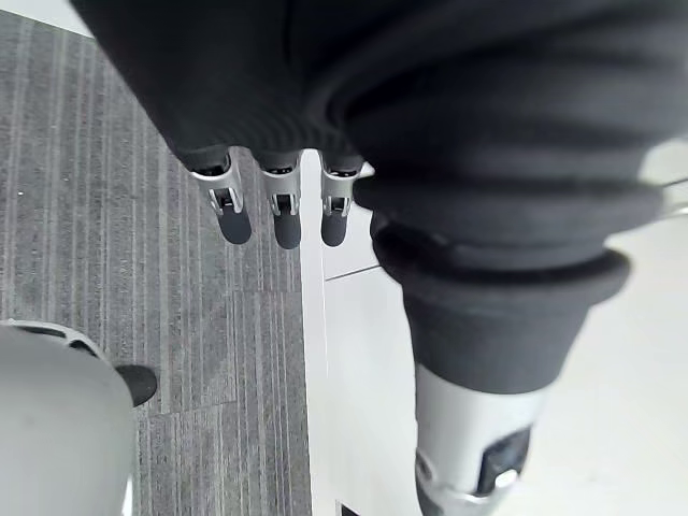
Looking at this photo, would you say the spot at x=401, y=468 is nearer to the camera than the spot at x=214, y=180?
No.
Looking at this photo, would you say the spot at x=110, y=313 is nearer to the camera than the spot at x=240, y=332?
Yes.
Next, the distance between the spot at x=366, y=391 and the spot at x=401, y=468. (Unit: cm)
Best guess: 12.5 cm.
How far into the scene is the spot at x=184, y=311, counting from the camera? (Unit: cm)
That's 55.0 cm.
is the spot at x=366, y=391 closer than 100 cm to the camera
Yes.
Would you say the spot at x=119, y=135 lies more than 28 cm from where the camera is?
Yes.
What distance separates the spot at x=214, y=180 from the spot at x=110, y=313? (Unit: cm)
Around 47.8 cm, point to point.
